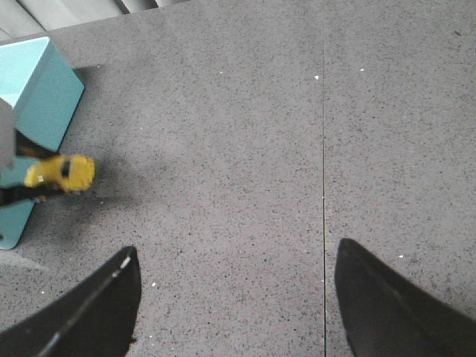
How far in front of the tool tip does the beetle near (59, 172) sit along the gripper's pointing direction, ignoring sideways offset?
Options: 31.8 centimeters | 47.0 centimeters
31.8 centimeters
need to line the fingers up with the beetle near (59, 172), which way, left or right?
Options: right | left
left
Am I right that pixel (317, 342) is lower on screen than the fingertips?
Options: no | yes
yes
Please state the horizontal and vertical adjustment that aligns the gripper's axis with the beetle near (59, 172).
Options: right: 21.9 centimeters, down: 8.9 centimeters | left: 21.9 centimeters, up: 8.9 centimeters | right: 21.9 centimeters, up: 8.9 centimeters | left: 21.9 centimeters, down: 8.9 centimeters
left: 21.9 centimeters, down: 8.9 centimeters
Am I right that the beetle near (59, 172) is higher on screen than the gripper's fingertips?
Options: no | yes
yes
